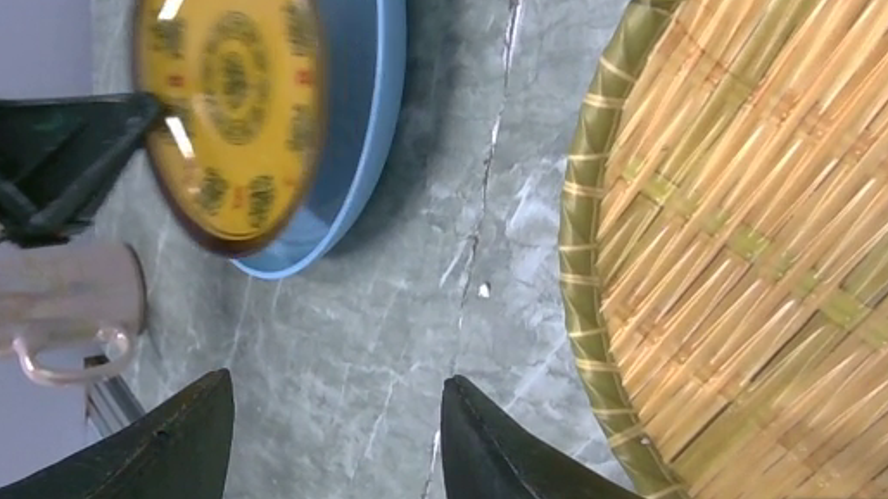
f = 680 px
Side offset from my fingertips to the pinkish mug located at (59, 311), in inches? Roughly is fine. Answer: 9 in left
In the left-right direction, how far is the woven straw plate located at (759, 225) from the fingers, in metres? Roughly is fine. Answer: 0.09 m right
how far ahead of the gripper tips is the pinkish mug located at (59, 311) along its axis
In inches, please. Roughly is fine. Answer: Approximately 10 in
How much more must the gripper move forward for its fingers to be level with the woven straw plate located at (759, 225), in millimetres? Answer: Approximately 26 mm
